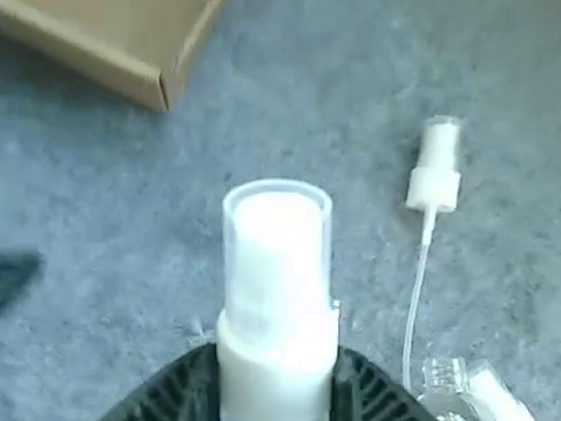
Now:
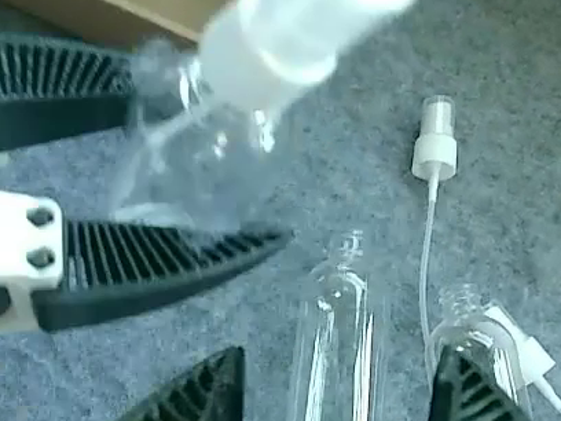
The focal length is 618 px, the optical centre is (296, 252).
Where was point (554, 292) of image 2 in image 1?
[554, 340]
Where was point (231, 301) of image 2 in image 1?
hidden
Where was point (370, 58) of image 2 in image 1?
[367, 53]
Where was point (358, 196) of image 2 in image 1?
[344, 231]
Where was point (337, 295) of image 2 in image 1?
hidden
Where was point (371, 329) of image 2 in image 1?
hidden
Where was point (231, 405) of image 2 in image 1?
on the gripper
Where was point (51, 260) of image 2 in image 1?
out of view
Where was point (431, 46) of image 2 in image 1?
[441, 33]
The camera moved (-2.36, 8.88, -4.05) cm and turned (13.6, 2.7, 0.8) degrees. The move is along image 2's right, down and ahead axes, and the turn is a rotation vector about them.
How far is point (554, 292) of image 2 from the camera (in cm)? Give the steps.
Match in image 1: (554, 340)
Lens distortion: small
Corrected for the turn = (554, 340) rotated by (-13.6, -2.7, -0.8) degrees = (538, 491)
Shift in y = 491 - 292 = 199 px
Pixels from centre = 491 - 252 = 239 px
Depth = (focal length * move down - pixels from centre * move ahead) / shift = (618 * 8.88 - 239 * (-4.05)) / 199 = (5487.84 - (-967.95)) / 199 = 6455.79 / 199 = 32.4 cm
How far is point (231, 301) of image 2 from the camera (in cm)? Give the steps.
Match in image 1: hidden, so can't triangulate
Depth ~ 29.2 cm
